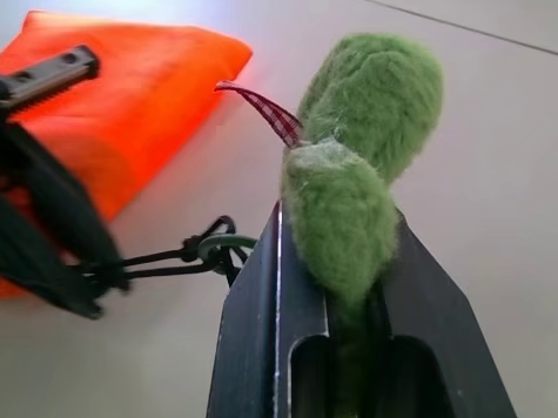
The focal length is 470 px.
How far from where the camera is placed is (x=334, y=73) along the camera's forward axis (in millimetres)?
85

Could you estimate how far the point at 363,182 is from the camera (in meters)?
0.066

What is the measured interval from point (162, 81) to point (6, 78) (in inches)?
3.40

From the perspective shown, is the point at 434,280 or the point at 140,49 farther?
the point at 140,49

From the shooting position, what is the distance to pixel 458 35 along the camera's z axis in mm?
301

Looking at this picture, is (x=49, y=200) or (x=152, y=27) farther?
(x=152, y=27)

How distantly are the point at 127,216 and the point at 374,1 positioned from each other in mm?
259

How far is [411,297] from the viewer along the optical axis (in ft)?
0.208

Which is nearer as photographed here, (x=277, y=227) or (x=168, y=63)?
(x=277, y=227)

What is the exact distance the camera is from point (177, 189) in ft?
0.761

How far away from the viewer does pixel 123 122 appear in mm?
218

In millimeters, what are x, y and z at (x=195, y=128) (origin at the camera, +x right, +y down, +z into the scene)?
(-47, -46, 262)

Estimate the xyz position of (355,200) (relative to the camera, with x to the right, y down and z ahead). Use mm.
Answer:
(11, -1, 64)

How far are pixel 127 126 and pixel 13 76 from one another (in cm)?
5.8

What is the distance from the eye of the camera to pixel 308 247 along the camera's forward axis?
0.214ft

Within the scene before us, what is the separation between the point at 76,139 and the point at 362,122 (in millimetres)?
166

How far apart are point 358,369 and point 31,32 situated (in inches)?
12.30

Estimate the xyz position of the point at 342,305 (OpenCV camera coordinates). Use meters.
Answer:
(0.009, 0.013, 0.065)

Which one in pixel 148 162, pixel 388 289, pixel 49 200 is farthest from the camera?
pixel 148 162

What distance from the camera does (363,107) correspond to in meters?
0.077

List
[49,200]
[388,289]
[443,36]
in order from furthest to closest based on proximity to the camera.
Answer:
[443,36] > [49,200] > [388,289]

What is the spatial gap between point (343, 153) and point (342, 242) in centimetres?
1.6

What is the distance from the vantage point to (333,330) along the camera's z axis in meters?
0.061
